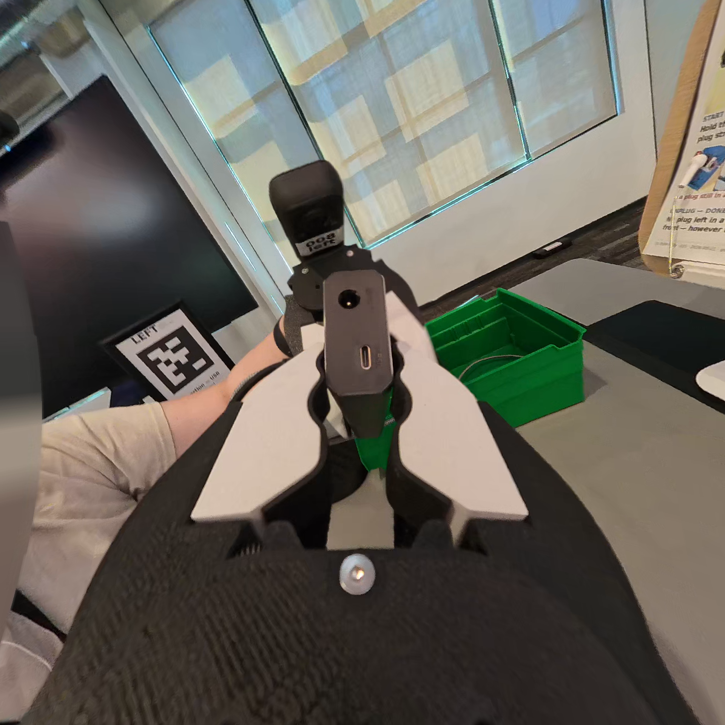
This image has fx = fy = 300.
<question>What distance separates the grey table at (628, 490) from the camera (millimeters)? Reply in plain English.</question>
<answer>Along the camera's viewing axis, the grey table at (628, 490) is 273 millimeters out.</answer>
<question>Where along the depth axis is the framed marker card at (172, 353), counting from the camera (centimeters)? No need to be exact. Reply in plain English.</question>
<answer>The distance from the camera to the framed marker card at (172, 353) is 90 centimeters.</answer>
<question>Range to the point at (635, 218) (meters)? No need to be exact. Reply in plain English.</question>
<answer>The z-distance from the camera to the point at (635, 218) is 2.46 meters.</answer>
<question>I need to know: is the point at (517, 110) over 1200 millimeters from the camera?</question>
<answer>yep</answer>
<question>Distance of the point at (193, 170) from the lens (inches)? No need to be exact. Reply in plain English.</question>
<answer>Seen from the camera, the point at (193, 170) lies at a depth of 91 inches.</answer>
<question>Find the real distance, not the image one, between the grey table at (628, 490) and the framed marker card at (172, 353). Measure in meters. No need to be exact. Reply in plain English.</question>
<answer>In the real scene, the grey table at (628, 490) and the framed marker card at (172, 353) are separated by 1.03 meters, point to point.</answer>
